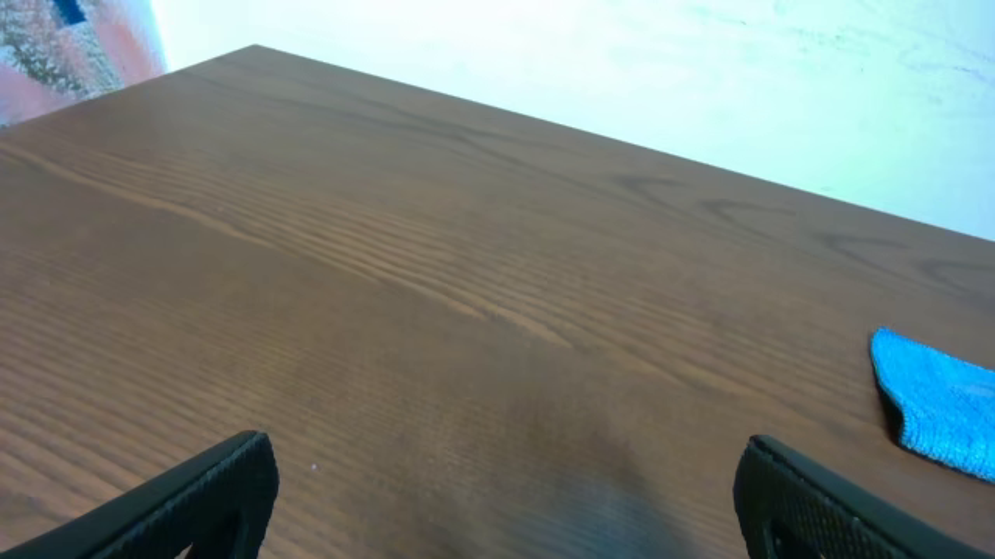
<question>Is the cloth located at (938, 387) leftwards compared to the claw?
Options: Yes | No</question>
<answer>No</answer>
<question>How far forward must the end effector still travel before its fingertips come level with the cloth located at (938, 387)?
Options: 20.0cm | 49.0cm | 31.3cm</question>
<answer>20.0cm</answer>
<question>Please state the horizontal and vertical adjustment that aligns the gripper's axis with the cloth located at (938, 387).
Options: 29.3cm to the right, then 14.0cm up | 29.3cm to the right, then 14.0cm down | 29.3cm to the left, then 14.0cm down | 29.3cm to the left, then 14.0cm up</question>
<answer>29.3cm to the right, then 14.0cm down</answer>
